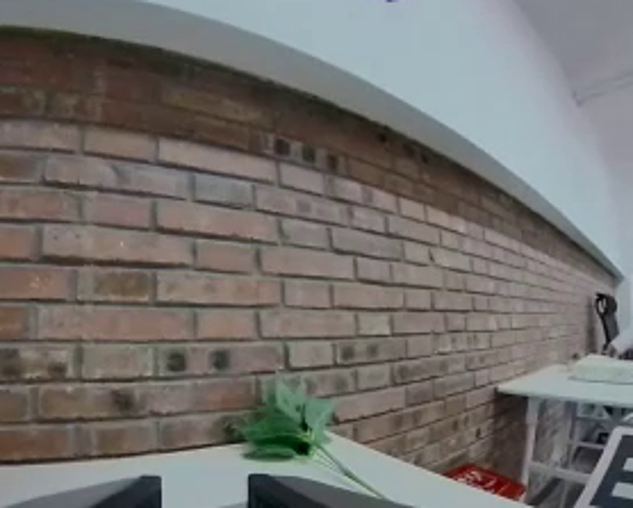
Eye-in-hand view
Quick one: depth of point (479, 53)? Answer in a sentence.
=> The camera is 47.1 inches from point (479, 53).
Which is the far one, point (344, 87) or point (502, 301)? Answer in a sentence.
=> Point (502, 301) is further.
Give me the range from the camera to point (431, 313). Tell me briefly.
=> 37.2 inches.
